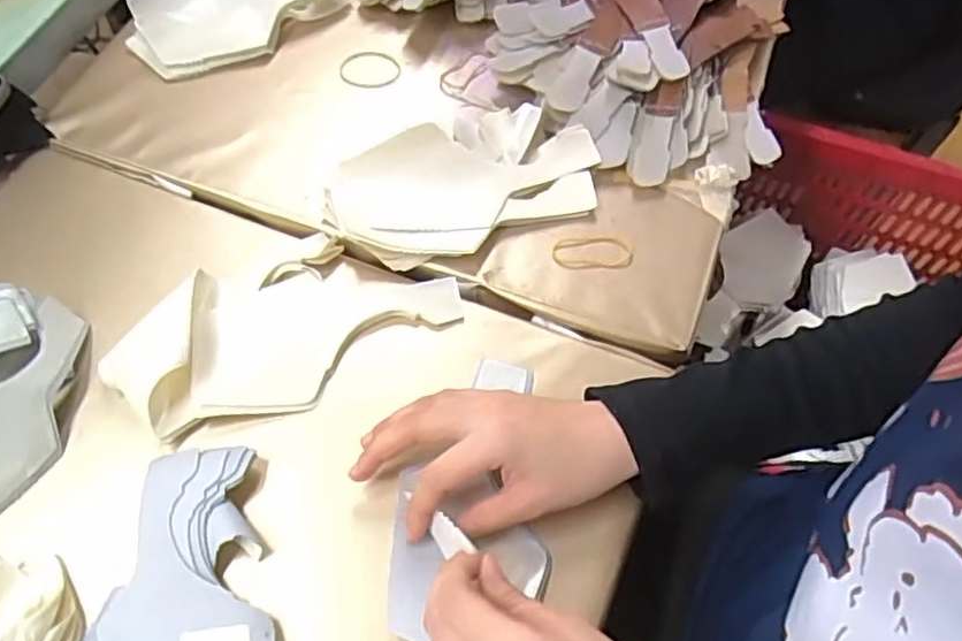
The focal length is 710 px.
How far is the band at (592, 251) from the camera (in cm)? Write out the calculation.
Opposite edges: (551, 254), (633, 253)
Physical span: about 5.7 cm
Span in the image = sqrt((633 - 551)^2 + (254 - 253)^2) = 82 px
Distance from the camera = focal length * physical span / span in the image = 710 * 5.7 / 82 = 49.4 cm
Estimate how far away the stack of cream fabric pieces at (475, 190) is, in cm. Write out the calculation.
Opposite edges: (327, 211), (598, 162)
Physical span: about 20.1 cm
Span in the image = sqrt((598 - 327)^2 + (211 - 162)^2) = 275 px
Distance from the camera = focal length * physical span / span in the image = 710 * 20.1 / 275 = 51.9 cm
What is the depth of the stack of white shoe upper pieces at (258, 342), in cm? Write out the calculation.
Opposite edges: (100, 377), (460, 292)
Physical span: about 24.5 cm
Span in the image = sqrt((460 - 100)^2 + (377 - 292)^2) = 370 px
Distance from the camera = focal length * physical span / span in the image = 710 * 24.5 / 370 = 47.0 cm
